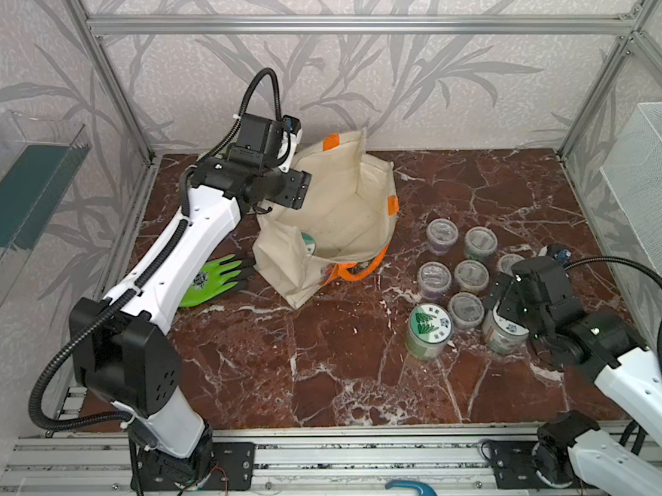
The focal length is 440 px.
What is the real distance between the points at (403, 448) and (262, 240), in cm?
45.6
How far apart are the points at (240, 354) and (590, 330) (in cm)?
62.8
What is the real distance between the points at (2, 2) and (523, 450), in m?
1.18
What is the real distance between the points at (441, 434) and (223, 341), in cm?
45.1
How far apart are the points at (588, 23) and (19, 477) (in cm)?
139.5
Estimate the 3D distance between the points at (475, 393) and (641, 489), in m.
0.32
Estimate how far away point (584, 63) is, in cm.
106.9
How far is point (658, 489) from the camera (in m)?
0.53
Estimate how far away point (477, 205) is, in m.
1.12
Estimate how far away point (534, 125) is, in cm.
121.5
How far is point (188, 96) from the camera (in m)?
1.13
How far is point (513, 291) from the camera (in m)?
0.71
